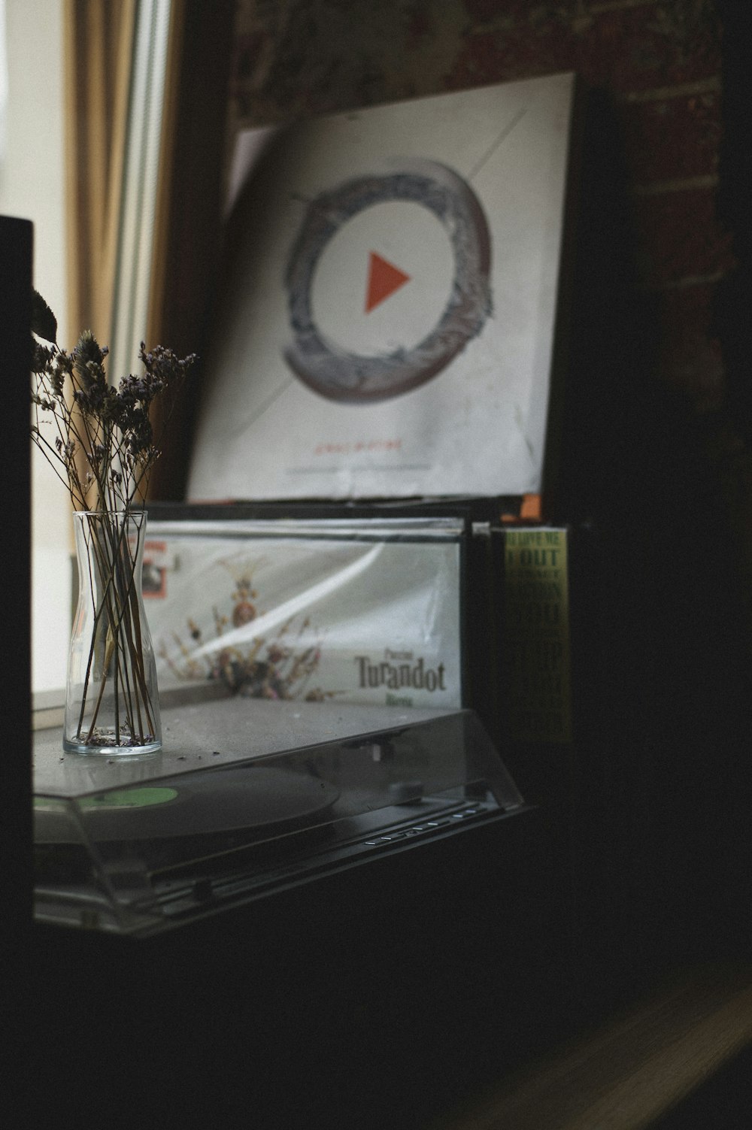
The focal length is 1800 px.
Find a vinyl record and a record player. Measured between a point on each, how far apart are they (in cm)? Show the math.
Vinyl record: pixel (198, 804), depth: about 110.6 cm
Record player: pixel (251, 806), depth: about 113.2 cm
Difference in the image plane: about 3.1 cm
Depth difference = 113.2 - 110.6 = 2.6 cm
Distance = sqrt(difference in the image plane^2 + depth difference^2) = sqrt(3.1^2 + 2.6^2) = 4.0 cm
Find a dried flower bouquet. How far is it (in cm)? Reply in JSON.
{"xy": [103, 525], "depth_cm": 121.0}
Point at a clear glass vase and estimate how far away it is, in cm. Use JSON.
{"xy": [110, 642], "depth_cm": 121.5}
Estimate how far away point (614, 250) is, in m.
1.559
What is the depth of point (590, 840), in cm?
137.4
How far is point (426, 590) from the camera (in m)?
1.385
